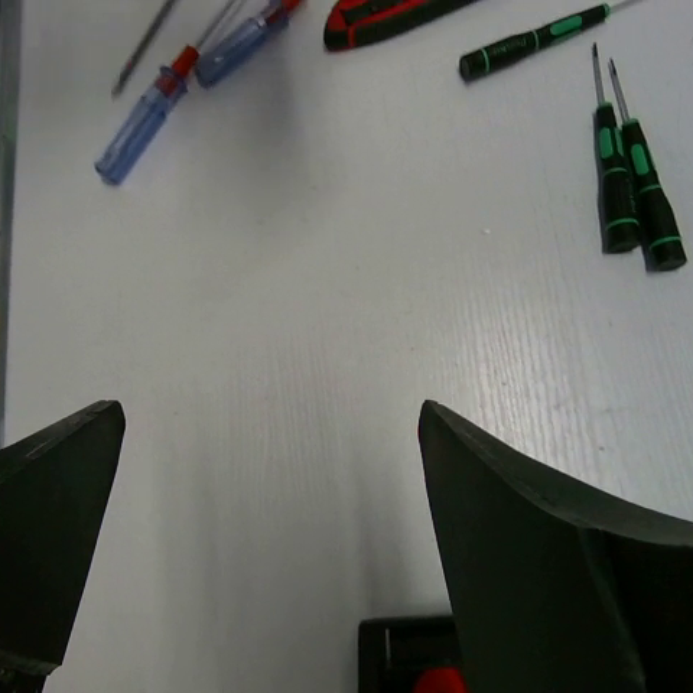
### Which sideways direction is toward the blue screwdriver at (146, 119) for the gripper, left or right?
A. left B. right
A

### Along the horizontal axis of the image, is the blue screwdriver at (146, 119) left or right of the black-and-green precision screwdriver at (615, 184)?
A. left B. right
A

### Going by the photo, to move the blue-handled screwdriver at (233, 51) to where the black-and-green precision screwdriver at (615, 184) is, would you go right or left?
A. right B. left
A

